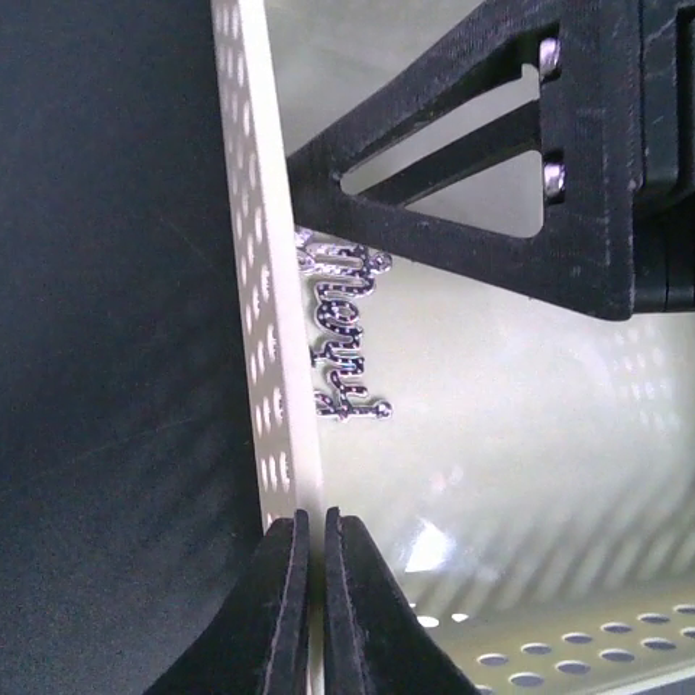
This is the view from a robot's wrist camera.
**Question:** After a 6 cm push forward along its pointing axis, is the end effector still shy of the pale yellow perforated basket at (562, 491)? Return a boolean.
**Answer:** true

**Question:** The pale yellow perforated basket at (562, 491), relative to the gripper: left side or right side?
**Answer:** Right, no doubt.

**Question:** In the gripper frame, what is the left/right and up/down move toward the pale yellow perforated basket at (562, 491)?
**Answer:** Move 8.5 cm right and 5.8 cm down.

